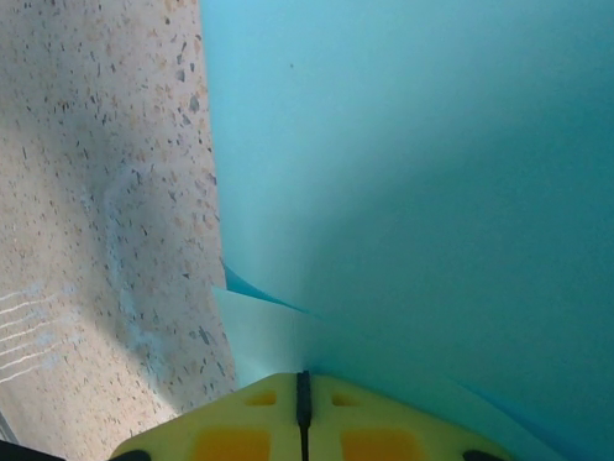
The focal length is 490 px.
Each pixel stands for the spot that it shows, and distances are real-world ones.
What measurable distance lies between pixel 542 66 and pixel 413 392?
0.05m

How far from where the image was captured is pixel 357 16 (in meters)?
0.07

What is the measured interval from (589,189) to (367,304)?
38 millimetres

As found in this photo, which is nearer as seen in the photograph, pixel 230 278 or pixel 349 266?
pixel 349 266

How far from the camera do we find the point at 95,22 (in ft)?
0.41

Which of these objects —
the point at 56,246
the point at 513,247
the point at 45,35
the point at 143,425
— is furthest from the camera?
the point at 56,246

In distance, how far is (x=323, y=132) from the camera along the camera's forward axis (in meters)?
0.08

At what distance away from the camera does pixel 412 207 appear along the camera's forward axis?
0.07m

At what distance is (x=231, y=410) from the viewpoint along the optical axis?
74 millimetres

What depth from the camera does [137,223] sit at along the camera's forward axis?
0.14m

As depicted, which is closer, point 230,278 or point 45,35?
point 230,278

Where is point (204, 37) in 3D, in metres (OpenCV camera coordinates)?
(-0.020, -0.037, 0.092)

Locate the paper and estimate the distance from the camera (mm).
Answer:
(457, 166), 61 mm

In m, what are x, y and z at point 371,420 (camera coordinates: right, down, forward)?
(0.009, 0.028, 0.071)

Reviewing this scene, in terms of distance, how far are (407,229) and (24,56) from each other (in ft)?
0.55

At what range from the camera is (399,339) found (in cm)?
7.6

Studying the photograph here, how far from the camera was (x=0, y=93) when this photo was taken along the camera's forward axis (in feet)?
0.68

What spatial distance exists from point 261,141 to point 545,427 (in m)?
0.06
